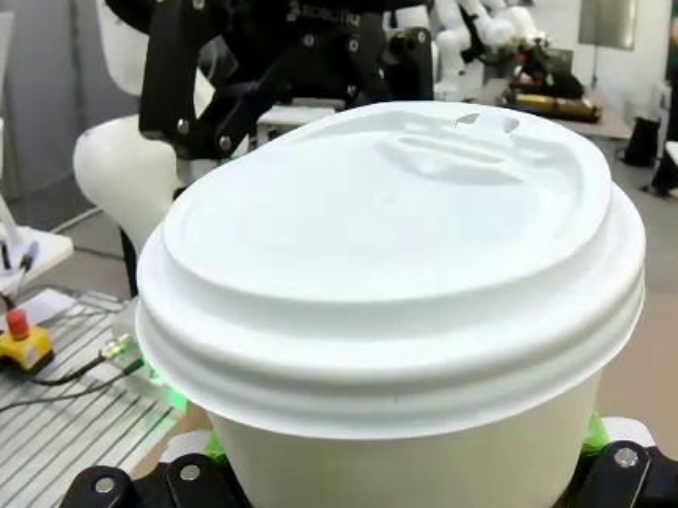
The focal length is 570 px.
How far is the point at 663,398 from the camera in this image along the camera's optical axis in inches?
22.27

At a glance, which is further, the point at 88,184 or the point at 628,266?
the point at 88,184

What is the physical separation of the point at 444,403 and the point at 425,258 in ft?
0.06

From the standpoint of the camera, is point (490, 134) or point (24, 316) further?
point (24, 316)

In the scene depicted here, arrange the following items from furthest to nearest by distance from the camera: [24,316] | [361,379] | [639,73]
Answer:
1. [639,73]
2. [24,316]
3. [361,379]

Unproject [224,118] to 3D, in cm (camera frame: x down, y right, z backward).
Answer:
(-5.4, -4.7, -22.5)

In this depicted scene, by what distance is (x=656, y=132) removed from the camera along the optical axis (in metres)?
4.52

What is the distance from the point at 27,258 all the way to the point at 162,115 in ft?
2.99

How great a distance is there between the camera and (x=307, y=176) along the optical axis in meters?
0.10

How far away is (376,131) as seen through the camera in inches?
4.49

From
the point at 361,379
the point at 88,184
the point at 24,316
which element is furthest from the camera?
the point at 24,316

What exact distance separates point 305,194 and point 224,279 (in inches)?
0.98

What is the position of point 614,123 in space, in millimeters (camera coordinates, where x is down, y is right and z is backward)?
(-473, 1003, -1892)

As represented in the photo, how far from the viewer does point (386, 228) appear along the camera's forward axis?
0.258 ft

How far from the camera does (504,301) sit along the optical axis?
0.213 feet

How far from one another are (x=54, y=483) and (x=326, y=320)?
2.418 ft

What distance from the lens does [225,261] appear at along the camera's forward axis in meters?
0.08

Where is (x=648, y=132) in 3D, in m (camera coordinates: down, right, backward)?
(-1.065, 2.749, -4.507)

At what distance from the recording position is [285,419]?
0.224 feet

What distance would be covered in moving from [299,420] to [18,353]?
912mm

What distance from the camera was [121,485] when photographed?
0.10 meters

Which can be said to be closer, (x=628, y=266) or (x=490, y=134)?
(x=628, y=266)

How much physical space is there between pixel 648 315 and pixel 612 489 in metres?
0.76
